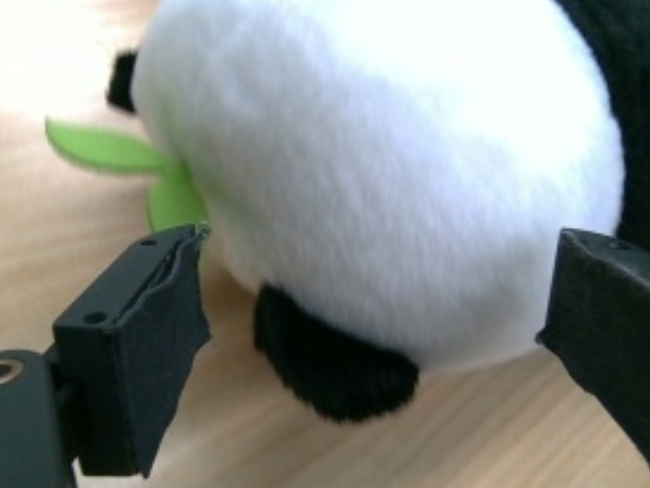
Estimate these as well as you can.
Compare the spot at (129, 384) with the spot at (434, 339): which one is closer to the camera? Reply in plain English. The spot at (129, 384).
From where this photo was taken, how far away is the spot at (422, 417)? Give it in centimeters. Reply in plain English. About 17.4 cm.
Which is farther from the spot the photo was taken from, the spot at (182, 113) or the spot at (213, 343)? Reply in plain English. The spot at (213, 343) is more distant.
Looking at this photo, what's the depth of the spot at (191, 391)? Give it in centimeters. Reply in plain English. About 15.7 cm.
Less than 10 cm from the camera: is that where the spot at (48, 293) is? No.
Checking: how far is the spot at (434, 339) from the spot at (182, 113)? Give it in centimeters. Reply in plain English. Looks like 8.3 cm.
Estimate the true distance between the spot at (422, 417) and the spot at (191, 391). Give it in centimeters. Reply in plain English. Somewhere around 7.7 cm.
